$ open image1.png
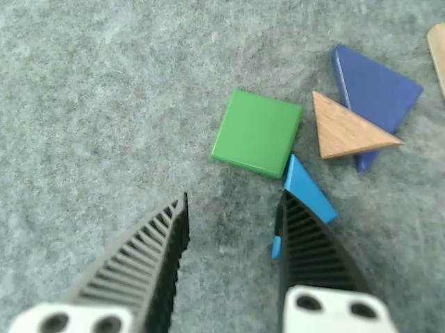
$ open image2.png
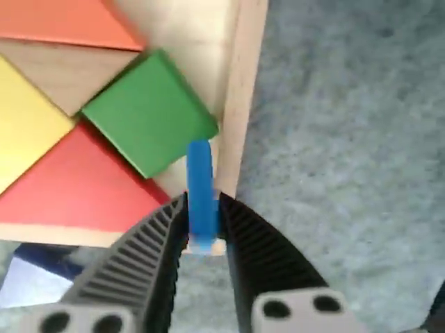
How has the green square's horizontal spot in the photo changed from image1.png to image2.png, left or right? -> left
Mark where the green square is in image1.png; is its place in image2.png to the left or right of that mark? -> left
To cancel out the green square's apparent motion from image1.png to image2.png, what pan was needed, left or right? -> left
